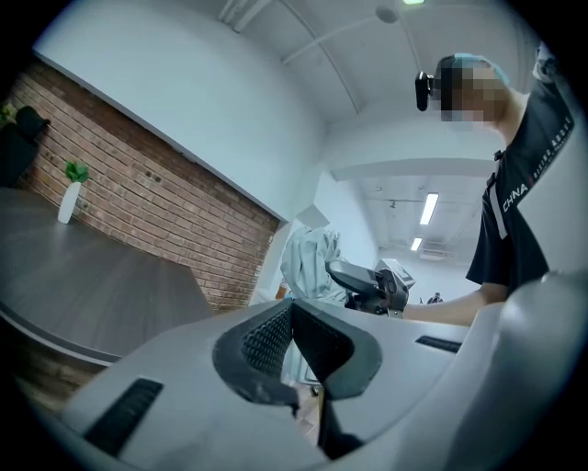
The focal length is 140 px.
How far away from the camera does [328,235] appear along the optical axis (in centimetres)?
20.5

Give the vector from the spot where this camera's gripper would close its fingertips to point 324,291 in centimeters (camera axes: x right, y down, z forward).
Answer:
(3.2, 2.0, 5.7)

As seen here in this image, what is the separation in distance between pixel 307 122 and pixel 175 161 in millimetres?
1549

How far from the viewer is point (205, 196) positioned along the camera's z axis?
902 mm

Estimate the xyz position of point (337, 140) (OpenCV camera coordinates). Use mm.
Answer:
(598, -1266, 1630)

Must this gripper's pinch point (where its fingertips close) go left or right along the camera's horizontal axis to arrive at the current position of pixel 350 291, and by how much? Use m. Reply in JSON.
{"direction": "right", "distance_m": 0.074}

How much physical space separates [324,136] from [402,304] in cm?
228.5

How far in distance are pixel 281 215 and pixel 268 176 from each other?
1.251 ft

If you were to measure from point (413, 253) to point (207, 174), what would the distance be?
7126mm

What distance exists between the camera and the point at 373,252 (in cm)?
502.1

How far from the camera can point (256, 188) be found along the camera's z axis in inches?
42.26

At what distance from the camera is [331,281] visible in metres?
0.175

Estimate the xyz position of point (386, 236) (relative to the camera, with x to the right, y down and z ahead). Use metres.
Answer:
(3.553, 0.132, 4.734)

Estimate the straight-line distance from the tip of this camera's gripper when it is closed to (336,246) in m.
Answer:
0.116

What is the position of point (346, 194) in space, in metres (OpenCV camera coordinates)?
(1.056, -0.772, 2.595)

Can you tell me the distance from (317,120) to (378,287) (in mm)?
2244

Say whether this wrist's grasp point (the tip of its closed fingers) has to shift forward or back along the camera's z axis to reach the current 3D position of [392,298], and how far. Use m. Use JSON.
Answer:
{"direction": "forward", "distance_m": 0.056}

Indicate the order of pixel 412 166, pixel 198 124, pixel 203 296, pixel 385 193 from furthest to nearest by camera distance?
pixel 385 193, pixel 412 166, pixel 198 124, pixel 203 296

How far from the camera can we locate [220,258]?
1032 mm

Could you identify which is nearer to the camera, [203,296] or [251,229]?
[203,296]

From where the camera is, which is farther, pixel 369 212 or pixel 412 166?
pixel 369 212

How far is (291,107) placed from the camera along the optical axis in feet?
4.146

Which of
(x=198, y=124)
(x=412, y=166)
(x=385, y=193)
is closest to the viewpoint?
(x=198, y=124)

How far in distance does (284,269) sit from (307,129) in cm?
189.3

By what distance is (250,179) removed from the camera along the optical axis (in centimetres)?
102.4

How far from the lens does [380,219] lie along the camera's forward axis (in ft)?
12.704

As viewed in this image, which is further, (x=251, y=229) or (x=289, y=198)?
(x=289, y=198)
